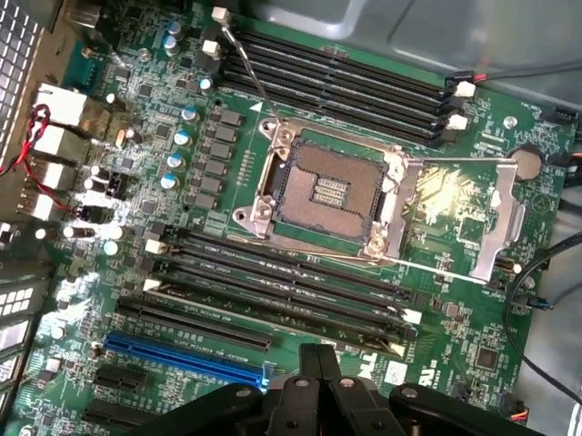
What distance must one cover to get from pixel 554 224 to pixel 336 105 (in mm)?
157

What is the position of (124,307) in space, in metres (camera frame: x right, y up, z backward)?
(-0.093, -0.048, -0.199)

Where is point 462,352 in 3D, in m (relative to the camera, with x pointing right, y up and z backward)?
(0.105, -0.080, -0.217)

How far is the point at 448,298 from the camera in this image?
219 mm

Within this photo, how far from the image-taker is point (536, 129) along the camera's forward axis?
0.740ft

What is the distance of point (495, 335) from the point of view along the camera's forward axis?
219mm

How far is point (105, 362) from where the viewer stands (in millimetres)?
206

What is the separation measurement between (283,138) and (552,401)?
0.24 meters

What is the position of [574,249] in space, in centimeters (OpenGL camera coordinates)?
(18.9, -1.8, -23.5)

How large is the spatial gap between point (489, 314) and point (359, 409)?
0.17 m

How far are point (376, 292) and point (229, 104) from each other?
0.14 metres

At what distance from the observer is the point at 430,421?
0.300 feet

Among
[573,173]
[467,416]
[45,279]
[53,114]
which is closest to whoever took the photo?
[467,416]

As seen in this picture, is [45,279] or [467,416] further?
[45,279]

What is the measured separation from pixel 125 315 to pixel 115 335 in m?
0.01

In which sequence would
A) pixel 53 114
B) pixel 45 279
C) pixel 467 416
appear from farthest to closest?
pixel 45 279 → pixel 53 114 → pixel 467 416

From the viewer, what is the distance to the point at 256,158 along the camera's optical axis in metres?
0.21

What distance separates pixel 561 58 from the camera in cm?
18.1

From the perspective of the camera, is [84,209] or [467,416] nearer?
[467,416]

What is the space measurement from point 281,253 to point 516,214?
0.397 ft

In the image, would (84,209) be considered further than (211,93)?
No

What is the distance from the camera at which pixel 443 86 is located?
8.68 inches

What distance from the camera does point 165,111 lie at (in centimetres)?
21.3
